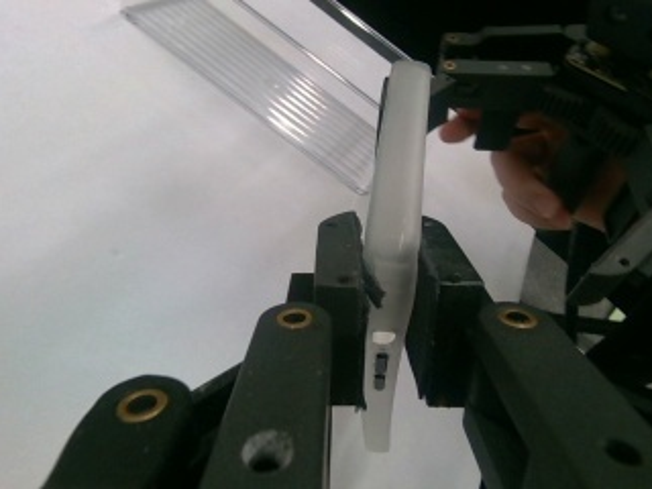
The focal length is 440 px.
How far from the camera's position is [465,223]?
401mm

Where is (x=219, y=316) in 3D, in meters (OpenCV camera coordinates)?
(-0.060, 0.041, 0.249)

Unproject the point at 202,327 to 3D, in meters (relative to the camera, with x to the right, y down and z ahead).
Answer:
(-0.067, 0.045, 0.242)

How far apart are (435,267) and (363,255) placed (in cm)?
1.4

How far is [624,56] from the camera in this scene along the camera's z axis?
18.3 centimetres

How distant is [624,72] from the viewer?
0.18 m

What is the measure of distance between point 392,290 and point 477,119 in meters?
0.17

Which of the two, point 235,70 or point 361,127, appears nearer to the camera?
point 235,70

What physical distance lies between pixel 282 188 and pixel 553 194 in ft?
0.59

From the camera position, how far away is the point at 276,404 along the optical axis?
55 mm

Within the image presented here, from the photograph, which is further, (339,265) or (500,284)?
(500,284)

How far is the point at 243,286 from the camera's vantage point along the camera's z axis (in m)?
0.27

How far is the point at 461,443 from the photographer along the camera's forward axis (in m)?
0.27

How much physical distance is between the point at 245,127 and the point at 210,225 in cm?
10.1

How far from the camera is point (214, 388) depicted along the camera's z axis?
6.9cm

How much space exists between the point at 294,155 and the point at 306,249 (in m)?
0.09

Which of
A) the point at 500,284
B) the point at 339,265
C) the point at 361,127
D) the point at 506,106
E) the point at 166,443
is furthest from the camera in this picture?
the point at 361,127

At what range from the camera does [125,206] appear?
0.26 metres

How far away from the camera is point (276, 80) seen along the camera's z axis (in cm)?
39.4

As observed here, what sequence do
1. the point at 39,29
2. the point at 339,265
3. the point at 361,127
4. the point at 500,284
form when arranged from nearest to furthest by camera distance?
the point at 339,265
the point at 39,29
the point at 500,284
the point at 361,127

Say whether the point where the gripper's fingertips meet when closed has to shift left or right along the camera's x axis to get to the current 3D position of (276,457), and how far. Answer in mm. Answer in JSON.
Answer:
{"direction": "left", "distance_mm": 17}

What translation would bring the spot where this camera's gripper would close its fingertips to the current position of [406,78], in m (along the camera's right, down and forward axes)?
(0.008, -0.041, -0.007)

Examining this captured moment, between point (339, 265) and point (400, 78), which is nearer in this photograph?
point (339, 265)

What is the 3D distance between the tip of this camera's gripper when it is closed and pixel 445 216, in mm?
296

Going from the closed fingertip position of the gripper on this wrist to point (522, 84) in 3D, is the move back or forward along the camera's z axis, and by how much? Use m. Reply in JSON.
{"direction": "forward", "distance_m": 0.085}

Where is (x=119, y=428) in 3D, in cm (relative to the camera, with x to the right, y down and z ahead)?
(-2.5, 2.3, 5.4)
